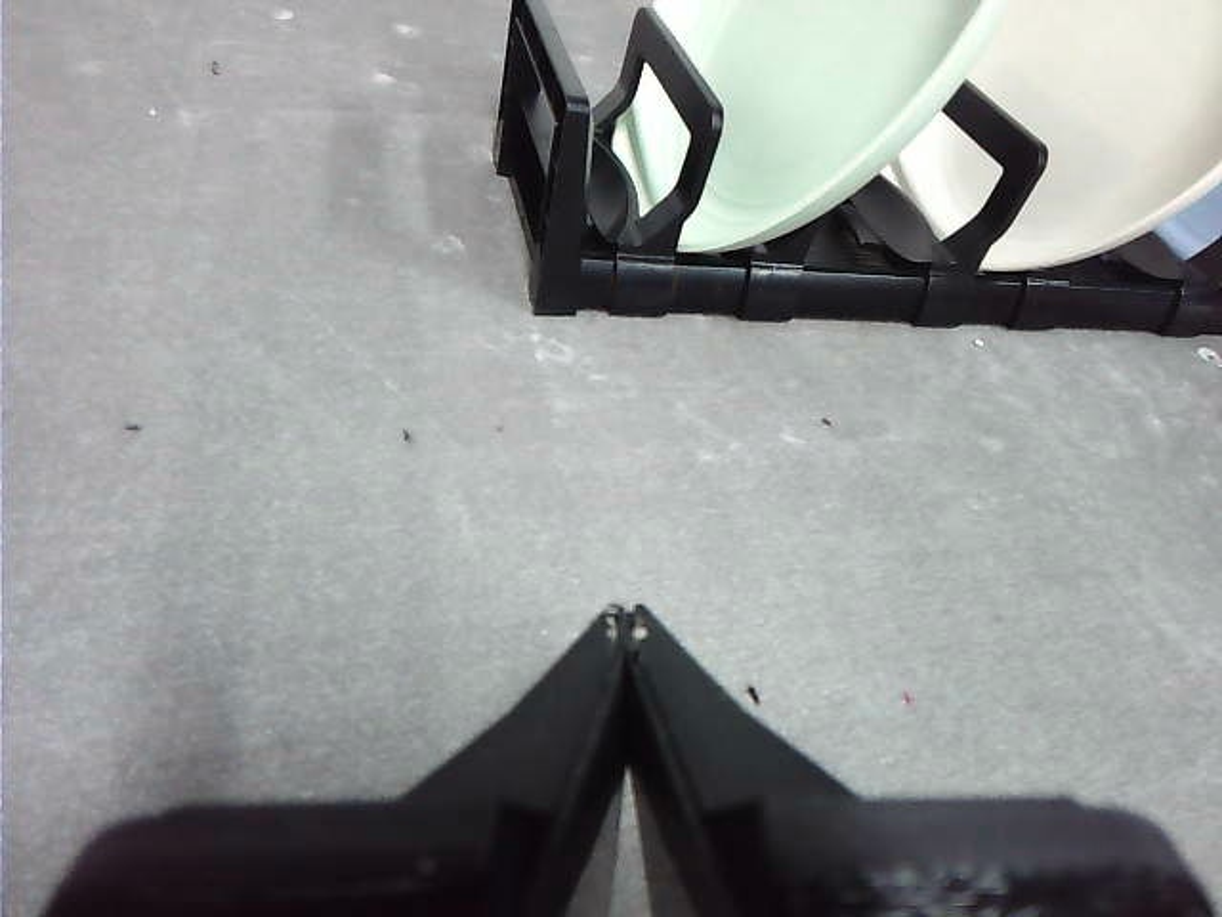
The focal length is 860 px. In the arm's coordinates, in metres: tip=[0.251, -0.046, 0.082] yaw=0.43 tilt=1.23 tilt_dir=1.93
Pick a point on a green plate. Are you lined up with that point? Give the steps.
Green plate: pixel (814, 107)
Going straight down, the gripper lands at: (550, 865)
Gap right in the image ≈ 0.069 m
Gap up in the image ≈ 0.242 m
Image right, in the arm's axes = (cos(yaw), sin(yaw)) = (cos(0.43), sin(0.43)) = (0.909, 0.417)
Image up, in the arm's axes = (-sin(yaw), cos(yaw)) = (-0.417, 0.909)
Move = gap right × image right + gap up × image up = 0.069 × (0.909, 0.417) + 0.242 × (-0.417, 0.909) = (-0.038, 0.249) m
Target = tip + move = (0.251, -0.046) + (-0.038, 0.249) = (0.213, 0.203) m
Distance to move = √((-0.038)² + 0.249²) = 0.252 m
Lined up (within 0.02 m)? 0.252 ≥ 0.02, so no
